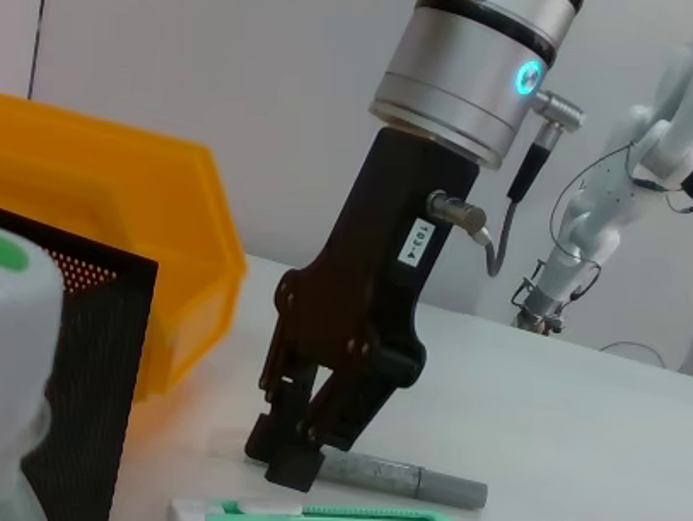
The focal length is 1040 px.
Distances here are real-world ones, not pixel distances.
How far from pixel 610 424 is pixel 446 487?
0.634ft

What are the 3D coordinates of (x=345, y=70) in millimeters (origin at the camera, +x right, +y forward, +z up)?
(-1, 802, 145)

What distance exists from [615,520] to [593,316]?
69.38 inches

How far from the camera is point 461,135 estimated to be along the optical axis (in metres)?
0.404

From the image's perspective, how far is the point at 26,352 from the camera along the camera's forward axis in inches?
4.25

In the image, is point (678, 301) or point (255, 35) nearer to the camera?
point (255, 35)

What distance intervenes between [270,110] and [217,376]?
12.21 inches

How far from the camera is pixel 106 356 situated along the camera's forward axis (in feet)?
1.143

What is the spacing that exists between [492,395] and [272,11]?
1.139 ft

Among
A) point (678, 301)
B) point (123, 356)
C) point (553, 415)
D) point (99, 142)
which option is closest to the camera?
point (123, 356)

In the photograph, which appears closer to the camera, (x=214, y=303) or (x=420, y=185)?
(x=420, y=185)

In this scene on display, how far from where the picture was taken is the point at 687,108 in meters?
1.791

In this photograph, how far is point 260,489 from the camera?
0.452 meters

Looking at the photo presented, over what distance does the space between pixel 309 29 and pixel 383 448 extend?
38.7cm

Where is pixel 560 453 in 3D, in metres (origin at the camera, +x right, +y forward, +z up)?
(0.116, 0.574, -0.105)

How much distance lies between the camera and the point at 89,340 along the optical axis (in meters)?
0.333

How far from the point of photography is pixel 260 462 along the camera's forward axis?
47.3 cm

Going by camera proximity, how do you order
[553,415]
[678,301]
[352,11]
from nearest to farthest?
[553,415], [352,11], [678,301]

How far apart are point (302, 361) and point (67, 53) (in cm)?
47.5

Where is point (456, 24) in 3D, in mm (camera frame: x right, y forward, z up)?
(42, 402, 89)

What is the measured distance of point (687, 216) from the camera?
2145mm

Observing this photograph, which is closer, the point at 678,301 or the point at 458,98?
the point at 458,98

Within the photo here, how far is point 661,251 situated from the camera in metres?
2.171
